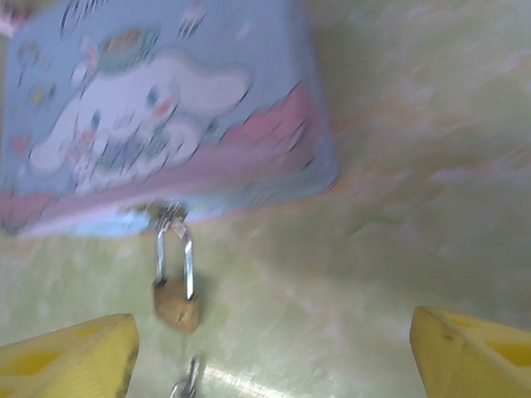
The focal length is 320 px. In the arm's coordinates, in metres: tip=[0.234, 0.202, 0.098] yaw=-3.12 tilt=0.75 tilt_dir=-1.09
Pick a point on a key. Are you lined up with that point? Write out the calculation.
Key: at (188, 385)
Going straight down, the gripper lands at: (336, 299)
Offset right in the picture ~ -0.093 m
Offset up in the picture ~ -0.052 m
Picture right, in the arm's axes = (cos(yaw), sin(yaw)) = (cos(-3.12), sin(-3.12)) = (-1.000, -0.022)
Picture up, in the arm's axes = (-sin(yaw), cos(yaw)) = (0.022, -1.000)
Move = offset right * picture right + offset up * picture up = -0.093 * (-1.000, -0.022) + (-0.052) * (0.022, -1.000) = (0.092, 0.054) m
Goal = tip + move = (0.234, 0.202) + (0.092, 0.054) = (0.326, 0.256) m
Length of the move = sqrt(0.092**2 + 0.054**2) = 0.107 m
Lined up (within 0.02 m)? 0.107 >= 0.02, so no
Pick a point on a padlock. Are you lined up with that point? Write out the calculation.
Padlock: at (176, 301)
Going straight down, the gripper lands at: (336, 299)
Offset right in the picture ~ -0.087 m
Offset up in the picture ~ 0.000 m
Picture right, in the arm's axes = (cos(yaw), sin(yaw)) = (cos(-3.12), sin(-3.12)) = (-1.000, -0.022)
Picture up, in the arm's axes = (-sin(yaw), cos(yaw)) = (0.022, -1.000)
Move = offset right * picture right + offset up * picture up = -0.087 * (-1.000, -0.022) + 0.000 * (0.022, -1.000) = (0.087, 0.002) m
Goal = tip + move = (0.234, 0.202) + (0.087, 0.002) = (0.321, 0.204) m
Length of the move = sqrt(0.087**2 + 0.002**2) = 0.087 m
Lined up (within 0.02 m)? 0.087 >= 0.02, so no
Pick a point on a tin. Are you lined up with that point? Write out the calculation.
Tin: at (167, 109)
Going straight down, the gripper lands at: (336, 299)
Offset right in the picture ~ -0.052 m
Offset up in the picture ~ 0.085 m
Picture right, in the arm's axes = (cos(yaw), sin(yaw)) = (cos(-3.12), sin(-3.12)) = (-1.000, -0.022)
Picture up, in the arm's axes = (-sin(yaw), cos(yaw)) = (0.022, -1.000)
Move = offset right * picture right + offset up * picture up = -0.052 * (-1.000, -0.022) + 0.085 * (0.022, -1.000) = (0.054, -0.084) m
Goal = tip + move = (0.234, 0.202) + (0.054, -0.084) = (0.288, 0.118) m
Length of the move = sqrt(0.054**2 + (-0.084)**2) = 0.100 m
Lined up (within 0.02 m)? 0.100 >= 0.02, so no
